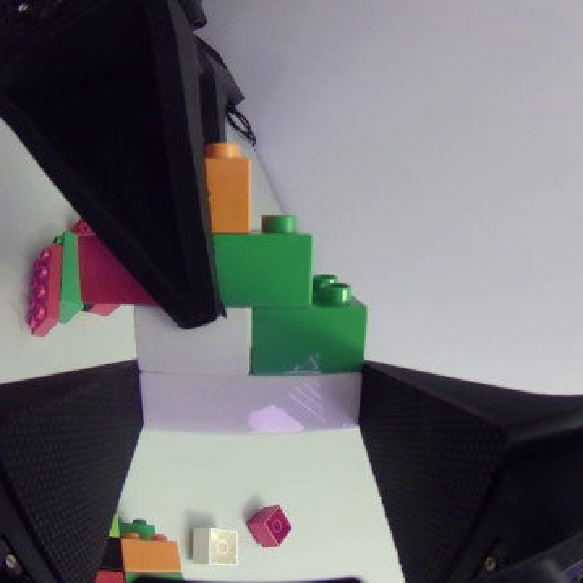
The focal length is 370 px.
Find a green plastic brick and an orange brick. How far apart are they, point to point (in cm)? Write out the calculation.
Green plastic brick: pixel (261, 258), depth: about 10.5 cm
Orange brick: pixel (149, 556), depth: about 14.0 cm
Difference in the image plane: about 15.7 cm
Depth difference = 14.0 - 10.5 = 3.5 cm
Distance = sqrt(difference in the image plane^2 + depth difference^2) = sqrt(15.7^2 + 3.5^2) = 16.1 cm
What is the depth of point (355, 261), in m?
0.690
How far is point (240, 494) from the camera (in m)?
0.303
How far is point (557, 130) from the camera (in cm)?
46.4
